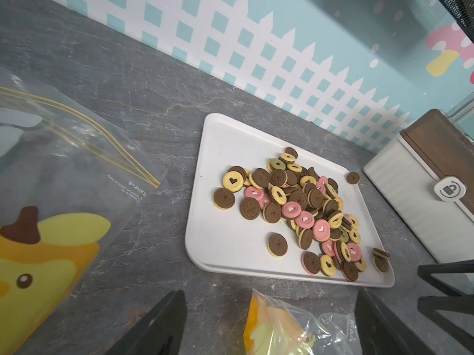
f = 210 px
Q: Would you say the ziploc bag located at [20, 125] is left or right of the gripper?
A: left
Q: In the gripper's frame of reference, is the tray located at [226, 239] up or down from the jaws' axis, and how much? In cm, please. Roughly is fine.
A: down by 9 centimetres
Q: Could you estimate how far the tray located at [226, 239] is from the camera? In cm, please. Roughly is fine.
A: 27 centimetres
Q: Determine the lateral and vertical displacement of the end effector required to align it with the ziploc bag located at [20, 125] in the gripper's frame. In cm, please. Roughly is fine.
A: left by 20 centimetres and up by 5 centimetres
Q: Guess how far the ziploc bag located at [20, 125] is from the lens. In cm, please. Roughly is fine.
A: 17 centimetres
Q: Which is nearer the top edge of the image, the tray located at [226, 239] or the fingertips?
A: the tray located at [226, 239]
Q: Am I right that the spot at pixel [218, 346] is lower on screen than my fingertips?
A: yes
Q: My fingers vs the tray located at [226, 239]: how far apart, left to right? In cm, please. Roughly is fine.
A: left by 5 centimetres
